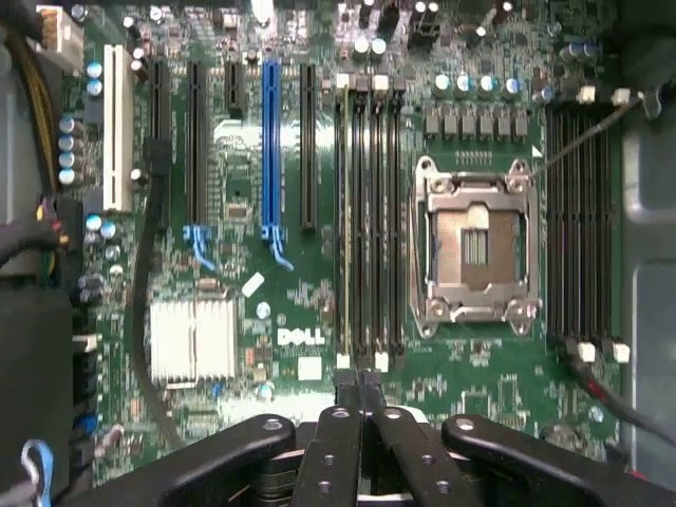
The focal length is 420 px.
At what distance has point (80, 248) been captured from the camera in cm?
22.1

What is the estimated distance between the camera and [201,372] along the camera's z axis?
0.737 ft

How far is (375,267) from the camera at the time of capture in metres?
0.235

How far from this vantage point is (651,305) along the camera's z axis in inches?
9.04

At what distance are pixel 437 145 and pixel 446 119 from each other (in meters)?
0.014

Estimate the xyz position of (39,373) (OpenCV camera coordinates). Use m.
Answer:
(-0.130, 0.050, 0.179)

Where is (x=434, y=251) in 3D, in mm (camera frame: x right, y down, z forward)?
(56, -4, 237)

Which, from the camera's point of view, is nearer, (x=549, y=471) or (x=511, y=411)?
(x=549, y=471)

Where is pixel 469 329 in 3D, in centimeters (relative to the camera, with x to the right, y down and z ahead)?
(7.7, 4.1, 24.0)

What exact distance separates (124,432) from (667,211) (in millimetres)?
320

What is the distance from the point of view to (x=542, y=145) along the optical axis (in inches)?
9.60

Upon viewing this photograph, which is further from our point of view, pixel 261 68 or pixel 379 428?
pixel 261 68

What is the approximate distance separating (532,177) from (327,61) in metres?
0.135

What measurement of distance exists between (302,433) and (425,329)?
0.145 m

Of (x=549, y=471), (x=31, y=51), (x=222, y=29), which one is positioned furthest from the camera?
(x=222, y=29)

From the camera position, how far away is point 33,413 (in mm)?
174

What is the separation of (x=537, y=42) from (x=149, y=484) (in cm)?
28.4

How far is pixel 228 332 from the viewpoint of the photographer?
22.7 centimetres

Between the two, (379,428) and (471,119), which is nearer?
(379,428)

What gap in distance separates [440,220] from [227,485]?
7.23 inches

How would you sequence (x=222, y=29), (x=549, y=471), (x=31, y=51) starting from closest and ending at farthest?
(x=549, y=471), (x=31, y=51), (x=222, y=29)

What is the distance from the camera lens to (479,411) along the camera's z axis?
241 millimetres

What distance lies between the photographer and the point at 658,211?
0.741 feet
